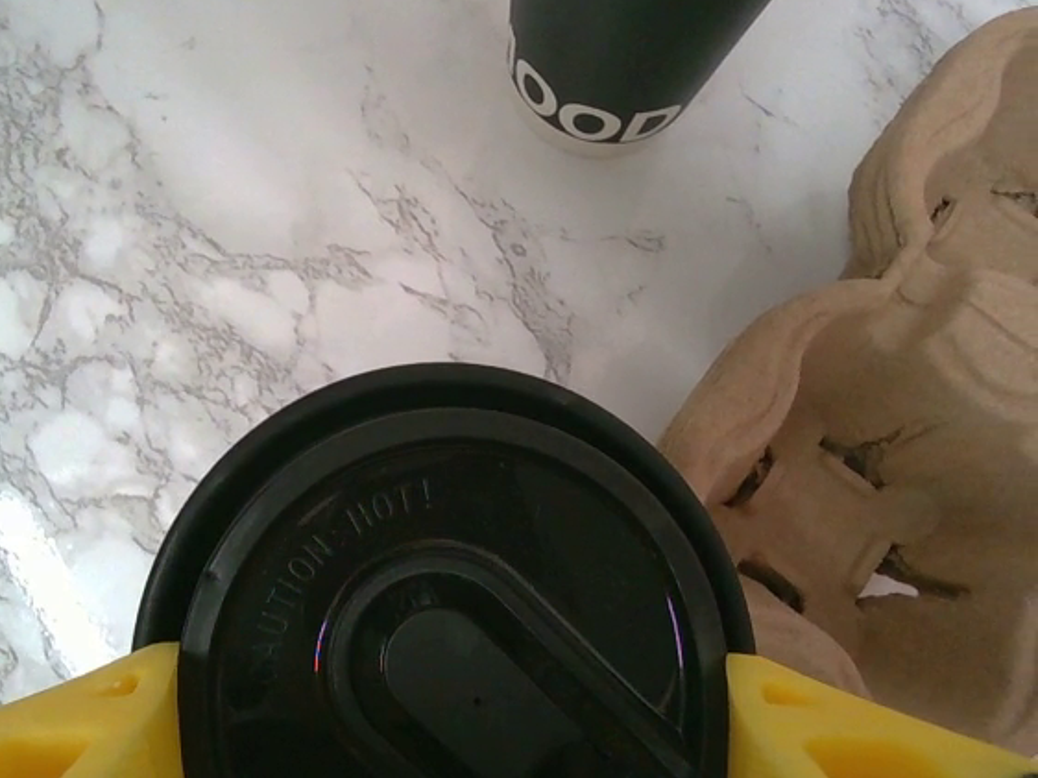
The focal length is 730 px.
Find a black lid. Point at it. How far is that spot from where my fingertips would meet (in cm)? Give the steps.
Where the fingertips would meet: pixel (451, 698), depth ≈ 9.3 cm
Black lid: pixel (457, 592), depth ≈ 9.0 cm
Forward = object depth - fingertip depth = 9.0 - 9.3 = -0.3 cm
Right of the fingertips ≈ 0.1 cm
Down from the fingertips ≈ -1.4 cm
Distance = √(forward² + right² + down²) = √((-0.3)² + 0.1² + (-1.4)²) = 1.4 cm
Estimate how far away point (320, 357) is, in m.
0.233
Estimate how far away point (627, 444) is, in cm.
10.2
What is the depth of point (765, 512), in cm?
20.8
